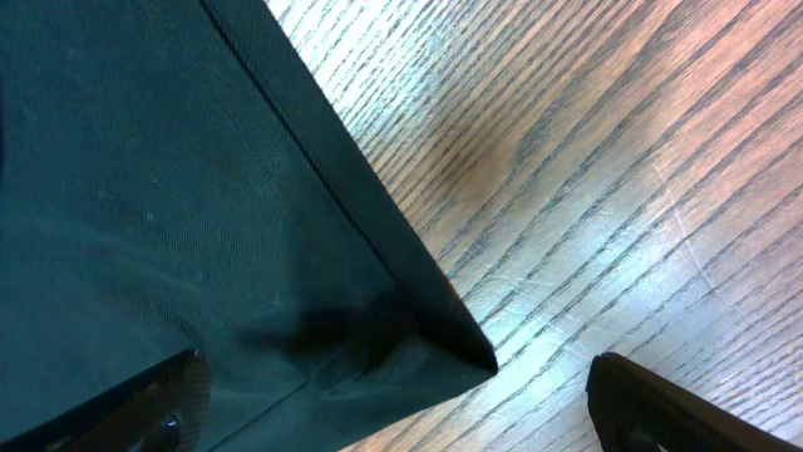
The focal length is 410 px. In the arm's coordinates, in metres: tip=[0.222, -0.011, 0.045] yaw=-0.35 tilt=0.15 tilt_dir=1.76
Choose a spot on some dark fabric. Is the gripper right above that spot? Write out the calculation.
Dark fabric: pixel (207, 232)
Spot straight below the gripper: (410, 274)
Error right in the image ≈ -0.076 m
Error up in the image ≈ 0.013 m
Image right, in the arm's axes = (cos(yaw), sin(yaw)) = (cos(-0.35), sin(-0.35)) = (0.939, -0.343)
Image up, in the arm's axes = (-sin(yaw), cos(yaw)) = (0.343, 0.939)
Move = error right · image right + error up · image up = -0.076 · (0.939, -0.343) + 0.013 · (0.343, 0.939) = (-0.067, 0.038) m
New position = tip + move = (0.222, -0.011) + (-0.067, 0.038) = (0.155, 0.027) m
Length of the move = √((-0.067)² + 0.038²) = 0.077 m
Lined up (within 0.02 m)? 0.077 ≥ 0.02, so no
